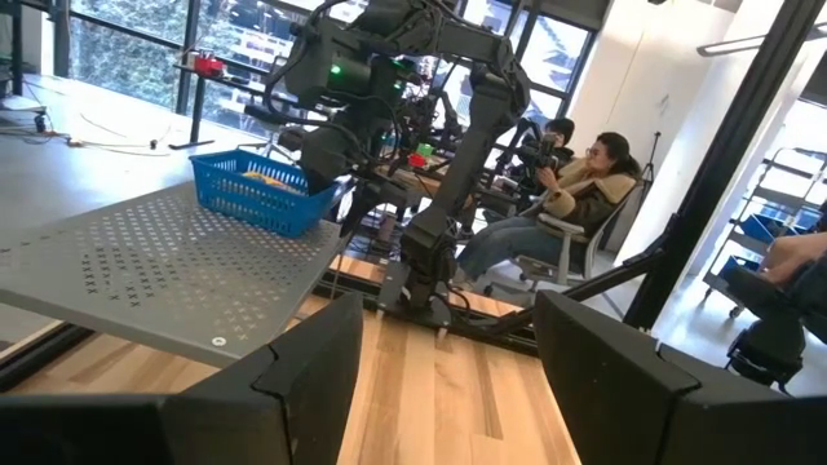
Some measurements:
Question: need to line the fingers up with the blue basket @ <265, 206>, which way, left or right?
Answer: left

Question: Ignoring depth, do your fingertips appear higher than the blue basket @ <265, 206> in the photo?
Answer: no

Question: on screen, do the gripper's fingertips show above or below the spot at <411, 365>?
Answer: above

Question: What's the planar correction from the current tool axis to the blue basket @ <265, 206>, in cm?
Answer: left 18.6, down 7.7

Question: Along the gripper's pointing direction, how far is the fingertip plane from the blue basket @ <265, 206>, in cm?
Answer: 37.1

